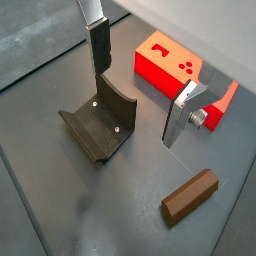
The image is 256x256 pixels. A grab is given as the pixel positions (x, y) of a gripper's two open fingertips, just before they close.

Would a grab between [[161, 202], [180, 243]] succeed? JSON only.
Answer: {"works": false, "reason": "off_balance"}

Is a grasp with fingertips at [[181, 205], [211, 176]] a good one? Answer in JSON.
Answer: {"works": false, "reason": "finger_hits_object"}

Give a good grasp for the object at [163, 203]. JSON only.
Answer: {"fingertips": [[179, 179], [199, 216]]}

